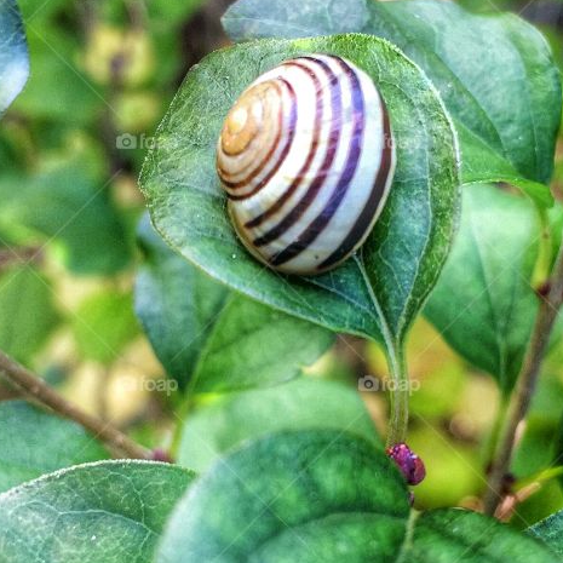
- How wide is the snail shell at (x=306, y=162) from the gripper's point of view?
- About 1.7cm.
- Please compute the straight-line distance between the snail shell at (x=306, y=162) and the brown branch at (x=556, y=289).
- They're about 3.6cm apart.
